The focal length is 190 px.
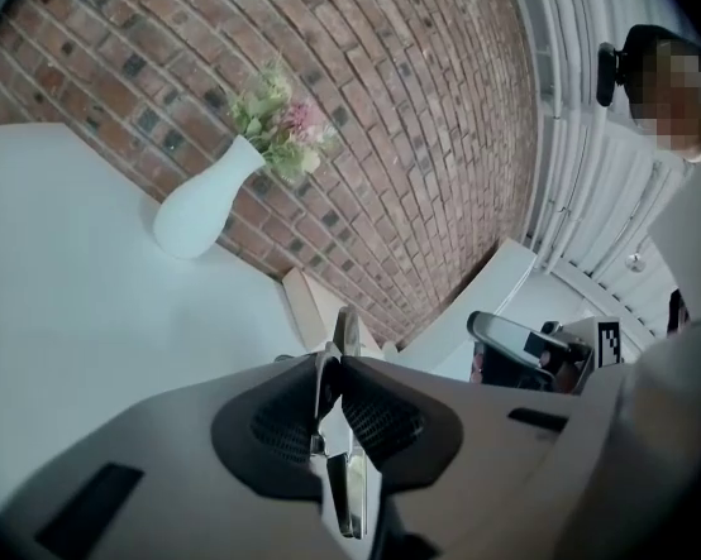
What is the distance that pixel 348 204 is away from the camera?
51.4 centimetres

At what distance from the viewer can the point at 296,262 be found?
541mm

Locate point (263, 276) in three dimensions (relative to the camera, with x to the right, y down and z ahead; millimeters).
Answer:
(-229, -8, 476)

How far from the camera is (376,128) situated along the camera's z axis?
1.353 ft

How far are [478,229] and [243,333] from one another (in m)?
1.315

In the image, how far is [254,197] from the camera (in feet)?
1.228

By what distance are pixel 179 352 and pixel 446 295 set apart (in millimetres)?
1532

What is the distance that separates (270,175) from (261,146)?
0.503ft

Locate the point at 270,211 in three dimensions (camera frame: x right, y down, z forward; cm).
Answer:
(-18.9, -16.2, 41.2)

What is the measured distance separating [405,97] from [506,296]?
1.361 m

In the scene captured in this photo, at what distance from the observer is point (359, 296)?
809mm

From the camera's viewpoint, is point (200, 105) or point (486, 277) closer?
point (200, 105)

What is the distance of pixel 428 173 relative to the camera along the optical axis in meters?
0.596

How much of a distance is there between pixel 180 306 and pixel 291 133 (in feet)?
0.900

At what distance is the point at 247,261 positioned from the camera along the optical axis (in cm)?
45.4

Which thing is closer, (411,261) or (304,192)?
(304,192)

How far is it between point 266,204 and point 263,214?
25 millimetres

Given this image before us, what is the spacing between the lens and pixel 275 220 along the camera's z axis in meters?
0.433

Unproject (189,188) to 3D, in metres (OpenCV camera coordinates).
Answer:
(-0.228, -0.127, 0.200)

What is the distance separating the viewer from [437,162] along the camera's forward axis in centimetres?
58.6

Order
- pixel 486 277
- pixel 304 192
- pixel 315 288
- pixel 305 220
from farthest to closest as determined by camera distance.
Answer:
pixel 486 277 > pixel 315 288 > pixel 305 220 > pixel 304 192

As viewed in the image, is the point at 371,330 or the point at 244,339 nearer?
the point at 244,339

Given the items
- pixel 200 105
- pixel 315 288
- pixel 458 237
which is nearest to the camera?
pixel 200 105
